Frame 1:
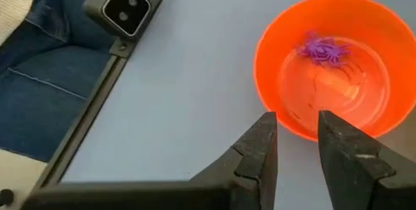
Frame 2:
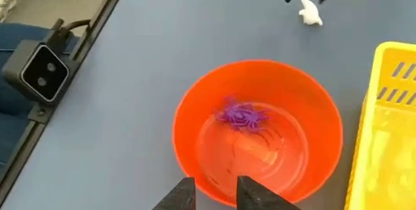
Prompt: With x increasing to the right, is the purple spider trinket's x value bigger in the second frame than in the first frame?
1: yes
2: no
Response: 2: no

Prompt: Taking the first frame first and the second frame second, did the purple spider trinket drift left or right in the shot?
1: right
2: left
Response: 2: left

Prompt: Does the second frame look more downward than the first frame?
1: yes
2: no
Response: 2: no

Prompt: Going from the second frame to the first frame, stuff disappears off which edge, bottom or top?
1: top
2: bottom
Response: 1: top

